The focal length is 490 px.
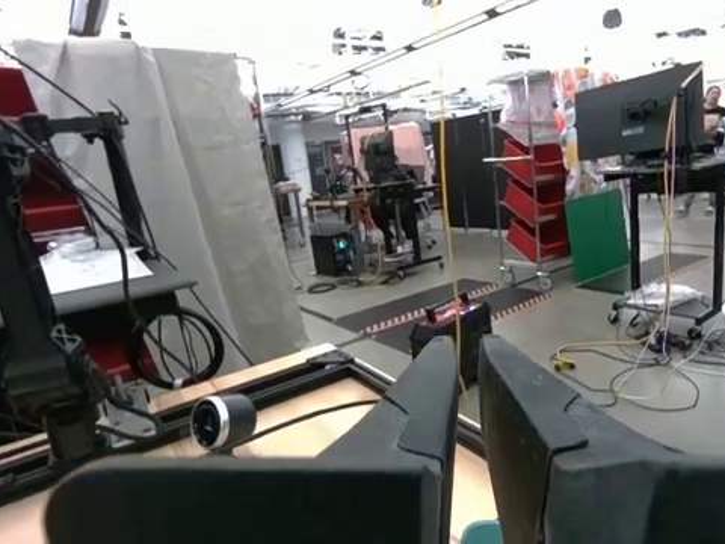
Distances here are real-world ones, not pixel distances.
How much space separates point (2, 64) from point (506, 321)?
10.123ft

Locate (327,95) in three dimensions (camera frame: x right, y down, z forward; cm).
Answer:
(-39.1, -203.5, 571.9)

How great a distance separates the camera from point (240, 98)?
95.45 inches

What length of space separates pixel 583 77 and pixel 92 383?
4.29 meters

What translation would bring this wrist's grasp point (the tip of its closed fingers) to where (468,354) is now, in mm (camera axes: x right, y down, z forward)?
(533, 406, 2370)

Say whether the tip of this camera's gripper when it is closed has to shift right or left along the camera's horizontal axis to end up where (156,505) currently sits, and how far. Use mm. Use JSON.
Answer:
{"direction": "left", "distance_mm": 38}

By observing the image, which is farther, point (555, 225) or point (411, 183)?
point (411, 183)

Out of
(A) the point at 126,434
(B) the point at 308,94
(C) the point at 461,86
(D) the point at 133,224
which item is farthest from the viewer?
(B) the point at 308,94

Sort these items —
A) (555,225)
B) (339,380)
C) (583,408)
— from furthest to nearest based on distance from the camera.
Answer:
(555,225) > (339,380) > (583,408)

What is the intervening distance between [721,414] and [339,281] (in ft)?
13.11

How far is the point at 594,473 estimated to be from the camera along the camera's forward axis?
50 mm

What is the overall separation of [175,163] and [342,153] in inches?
147.10

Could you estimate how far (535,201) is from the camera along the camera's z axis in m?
4.18

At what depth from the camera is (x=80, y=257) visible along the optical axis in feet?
4.47

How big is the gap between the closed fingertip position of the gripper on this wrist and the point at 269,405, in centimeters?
67.1

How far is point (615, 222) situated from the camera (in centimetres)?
409.8

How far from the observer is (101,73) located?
1.98 meters

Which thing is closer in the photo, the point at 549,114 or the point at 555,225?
the point at 549,114

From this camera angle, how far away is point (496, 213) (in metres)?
4.69

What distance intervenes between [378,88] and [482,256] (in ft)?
7.55

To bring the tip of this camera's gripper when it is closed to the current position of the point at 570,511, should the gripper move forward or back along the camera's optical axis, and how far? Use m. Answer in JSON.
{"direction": "back", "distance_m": 0.052}

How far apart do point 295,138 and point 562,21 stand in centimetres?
313.3

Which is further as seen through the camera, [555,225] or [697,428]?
[555,225]

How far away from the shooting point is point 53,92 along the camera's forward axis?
185.3cm

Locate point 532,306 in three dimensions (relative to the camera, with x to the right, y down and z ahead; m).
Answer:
(1.375, 0.274, 3.805)

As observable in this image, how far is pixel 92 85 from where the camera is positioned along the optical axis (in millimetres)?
1957

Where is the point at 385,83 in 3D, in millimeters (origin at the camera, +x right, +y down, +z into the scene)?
(288, -2190, 5683)
